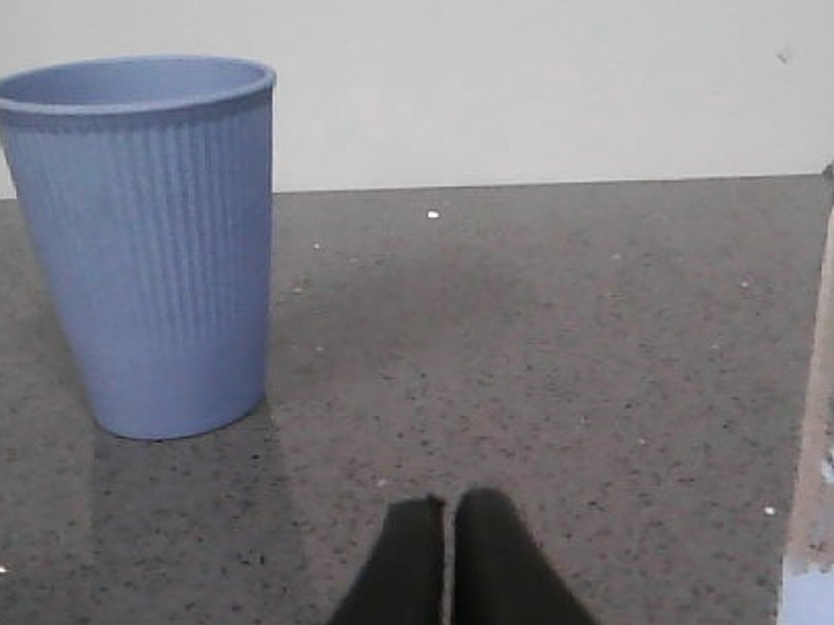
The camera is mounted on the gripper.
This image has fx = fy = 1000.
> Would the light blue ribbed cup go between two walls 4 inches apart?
yes
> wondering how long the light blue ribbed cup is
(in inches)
4.9 inches
